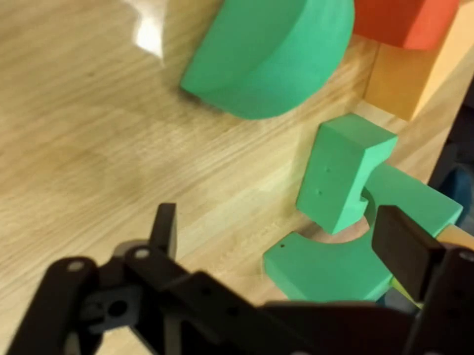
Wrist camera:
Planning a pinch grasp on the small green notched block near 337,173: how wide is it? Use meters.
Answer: ~0.041 meters.
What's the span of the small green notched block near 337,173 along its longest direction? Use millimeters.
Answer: ~83 millimeters.
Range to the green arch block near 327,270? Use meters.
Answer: ~0.277 meters.
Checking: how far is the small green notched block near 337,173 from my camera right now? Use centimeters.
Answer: ~24.5 centimeters.
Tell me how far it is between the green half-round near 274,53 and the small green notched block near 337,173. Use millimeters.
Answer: ~138 millimeters.
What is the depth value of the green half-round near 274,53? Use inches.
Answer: ~5.1 inches.
